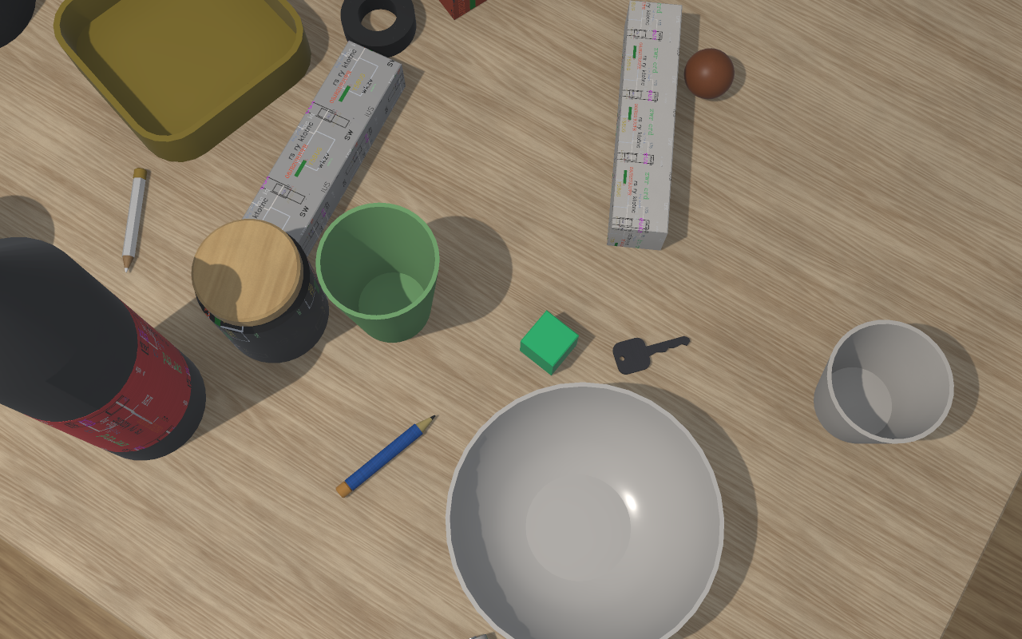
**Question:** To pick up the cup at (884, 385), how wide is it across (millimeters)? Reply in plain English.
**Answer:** That'd be about 90 mm.

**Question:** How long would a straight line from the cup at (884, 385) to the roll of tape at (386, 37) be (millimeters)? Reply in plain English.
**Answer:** It comes to 474 mm.

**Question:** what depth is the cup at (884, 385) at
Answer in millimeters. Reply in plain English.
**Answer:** That's 796 mm.

